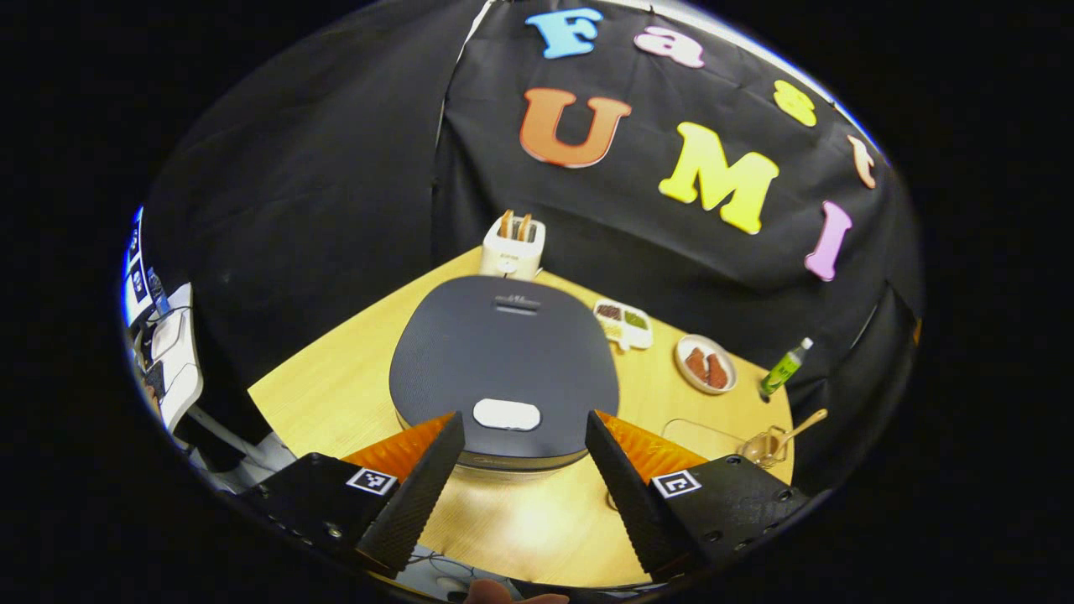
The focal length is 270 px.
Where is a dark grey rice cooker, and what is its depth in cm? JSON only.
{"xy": [504, 360], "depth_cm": 22.1}
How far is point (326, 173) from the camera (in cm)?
46.3
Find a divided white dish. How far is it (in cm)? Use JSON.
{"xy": [625, 322], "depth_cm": 59.6}
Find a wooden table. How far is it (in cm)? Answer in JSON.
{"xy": [335, 394], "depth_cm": 29.8}
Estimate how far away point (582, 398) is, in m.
0.20
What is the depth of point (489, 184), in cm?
75.0
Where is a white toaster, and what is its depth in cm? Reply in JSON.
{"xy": [513, 245], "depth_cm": 47.8}
